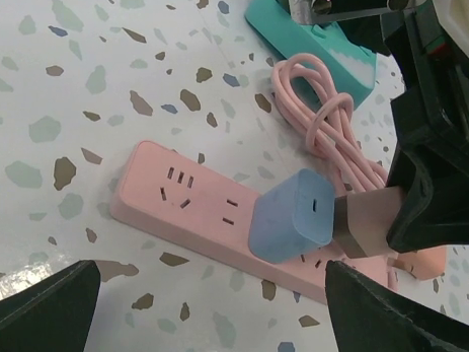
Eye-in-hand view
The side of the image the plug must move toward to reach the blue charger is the left.
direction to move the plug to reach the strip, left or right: left
